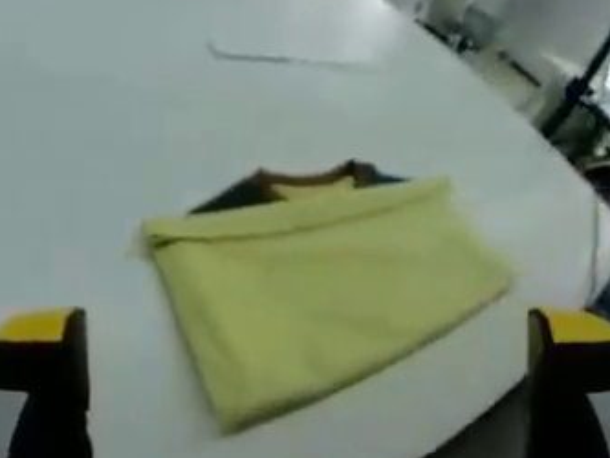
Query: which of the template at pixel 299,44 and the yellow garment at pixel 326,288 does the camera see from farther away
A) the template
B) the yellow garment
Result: A
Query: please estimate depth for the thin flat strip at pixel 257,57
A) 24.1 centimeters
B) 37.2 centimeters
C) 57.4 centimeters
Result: C
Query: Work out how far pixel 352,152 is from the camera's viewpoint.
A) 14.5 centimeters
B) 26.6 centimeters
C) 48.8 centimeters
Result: C
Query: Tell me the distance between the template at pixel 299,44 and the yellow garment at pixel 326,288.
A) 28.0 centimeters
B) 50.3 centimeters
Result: B
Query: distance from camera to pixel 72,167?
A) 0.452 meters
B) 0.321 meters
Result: B
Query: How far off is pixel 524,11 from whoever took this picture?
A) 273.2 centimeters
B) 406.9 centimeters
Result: B
